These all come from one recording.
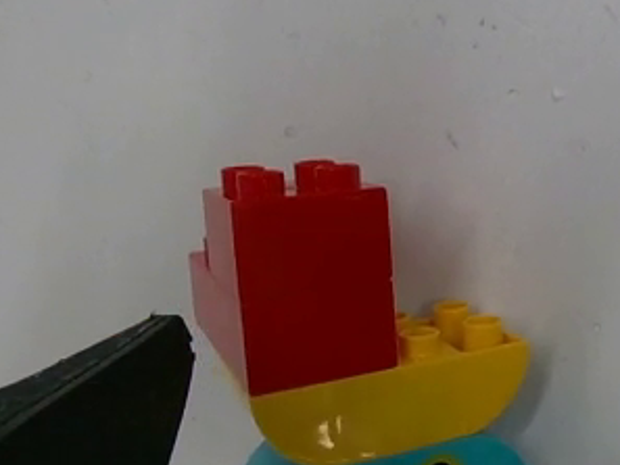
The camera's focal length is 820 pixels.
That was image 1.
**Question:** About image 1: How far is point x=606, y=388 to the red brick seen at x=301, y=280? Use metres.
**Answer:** 0.086 m

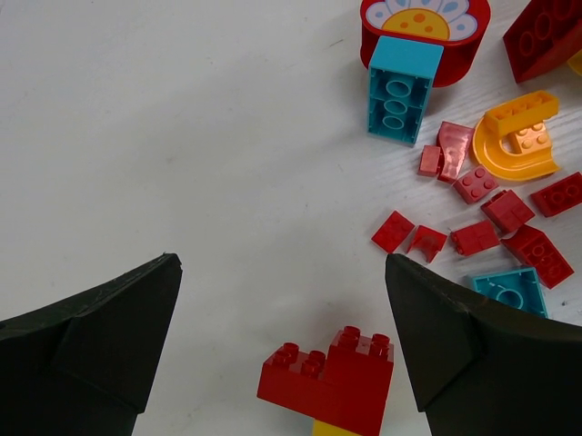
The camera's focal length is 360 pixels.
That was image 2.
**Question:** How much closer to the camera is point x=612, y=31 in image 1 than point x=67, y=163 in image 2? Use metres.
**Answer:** 0.129 m

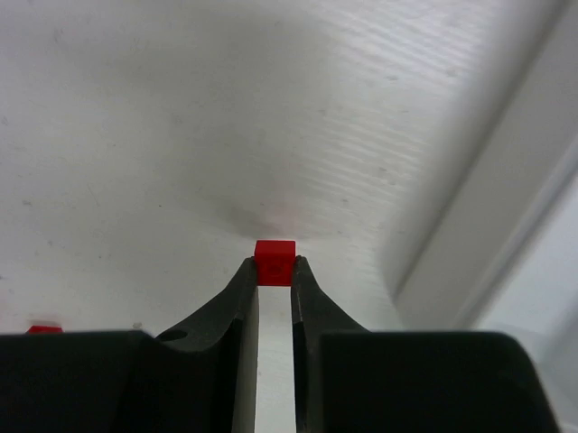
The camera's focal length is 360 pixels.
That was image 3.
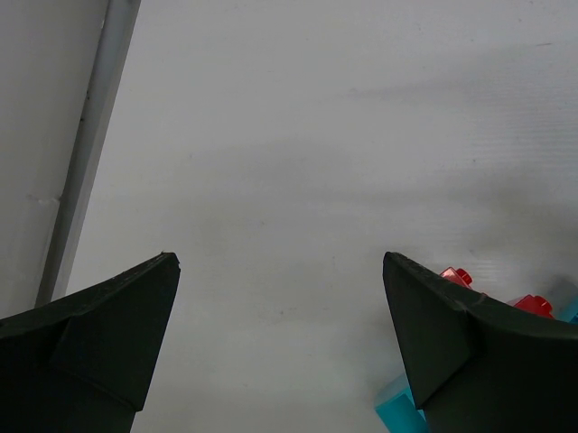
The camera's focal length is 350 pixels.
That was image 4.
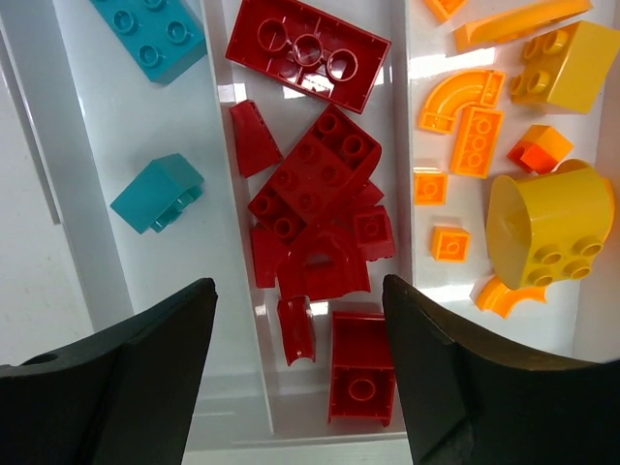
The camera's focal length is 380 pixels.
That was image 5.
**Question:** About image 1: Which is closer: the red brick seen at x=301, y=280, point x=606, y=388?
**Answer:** the red brick seen at x=301, y=280

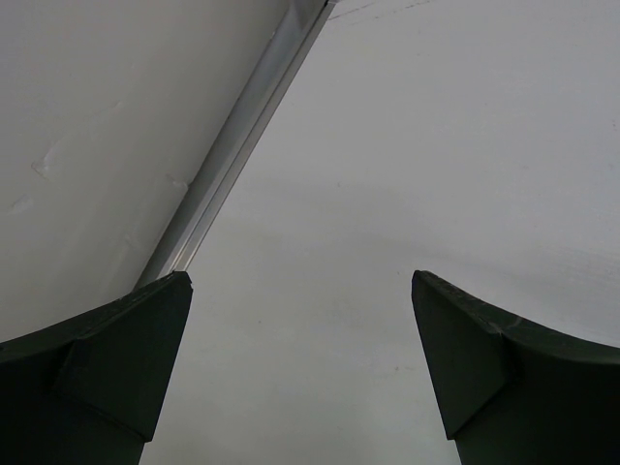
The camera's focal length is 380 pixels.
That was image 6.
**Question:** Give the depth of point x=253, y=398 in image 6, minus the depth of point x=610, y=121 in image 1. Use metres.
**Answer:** 0.092 m

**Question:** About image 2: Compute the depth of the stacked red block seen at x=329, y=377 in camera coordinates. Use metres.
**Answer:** 0.174 m

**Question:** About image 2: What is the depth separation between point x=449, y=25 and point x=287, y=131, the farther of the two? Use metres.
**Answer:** 0.080 m

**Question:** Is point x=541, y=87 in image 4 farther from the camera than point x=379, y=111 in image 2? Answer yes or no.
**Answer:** yes

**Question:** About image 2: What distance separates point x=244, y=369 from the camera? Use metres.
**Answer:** 0.252 m

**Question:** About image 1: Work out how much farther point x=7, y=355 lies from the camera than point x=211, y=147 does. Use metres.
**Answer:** 0.052 m

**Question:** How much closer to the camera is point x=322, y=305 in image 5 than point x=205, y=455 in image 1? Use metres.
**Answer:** 0.036 m

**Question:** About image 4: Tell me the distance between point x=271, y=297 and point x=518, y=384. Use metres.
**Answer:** 0.207 m

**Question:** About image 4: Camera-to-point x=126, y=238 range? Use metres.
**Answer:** 0.306 m

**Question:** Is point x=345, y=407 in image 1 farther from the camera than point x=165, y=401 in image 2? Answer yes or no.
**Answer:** no

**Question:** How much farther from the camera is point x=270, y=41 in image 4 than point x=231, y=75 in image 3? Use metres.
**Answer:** 0.206 m

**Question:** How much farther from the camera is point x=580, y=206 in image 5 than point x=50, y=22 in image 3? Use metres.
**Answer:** 0.026 m

